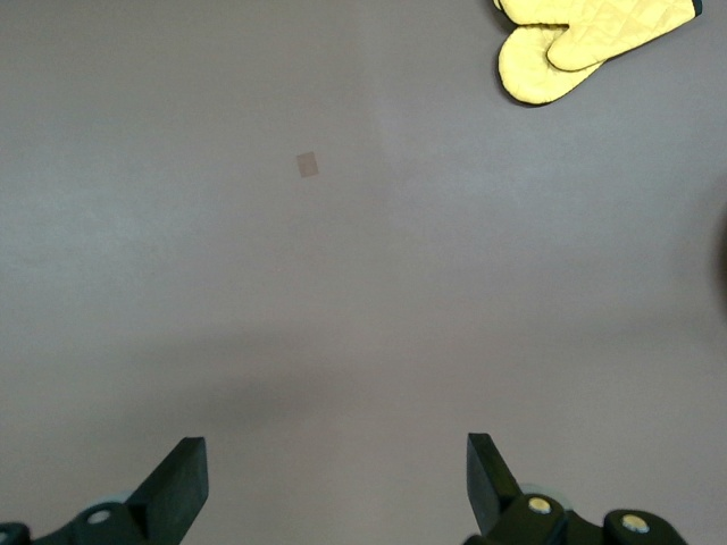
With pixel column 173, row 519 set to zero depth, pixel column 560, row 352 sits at 465 millimeters.
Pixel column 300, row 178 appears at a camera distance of 572 millimeters.
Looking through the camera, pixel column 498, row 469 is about 122 millimeters away.
